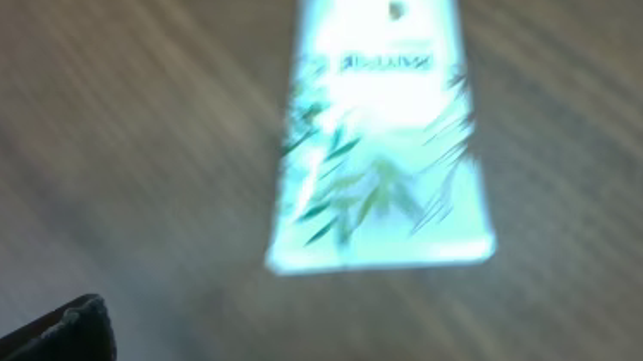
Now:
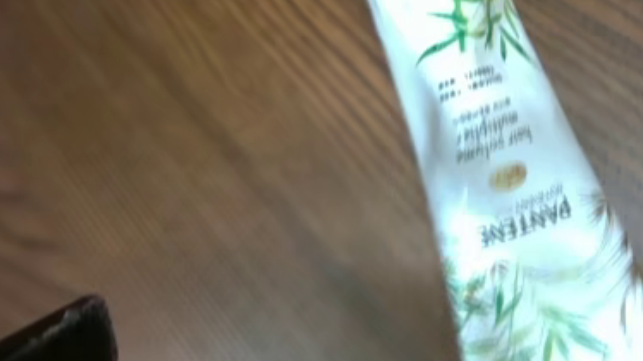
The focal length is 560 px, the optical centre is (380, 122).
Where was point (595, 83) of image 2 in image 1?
hidden
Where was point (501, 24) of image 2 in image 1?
moved
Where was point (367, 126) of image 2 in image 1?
[111, 47]
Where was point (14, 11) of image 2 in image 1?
out of view
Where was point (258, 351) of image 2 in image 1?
out of view
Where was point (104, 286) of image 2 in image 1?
out of view
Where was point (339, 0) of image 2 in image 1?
out of view
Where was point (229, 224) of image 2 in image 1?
out of view
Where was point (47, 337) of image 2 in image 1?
on the gripper
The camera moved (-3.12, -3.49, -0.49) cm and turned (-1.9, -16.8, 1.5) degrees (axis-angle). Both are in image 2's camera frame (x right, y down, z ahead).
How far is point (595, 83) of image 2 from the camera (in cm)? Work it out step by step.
In image 1: hidden, so can't triangulate
Estimated depth: about 21.5 cm
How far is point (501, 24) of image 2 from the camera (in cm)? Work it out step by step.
In image 1: it moved, so can't triangulate
Estimated depth: about 19.4 cm
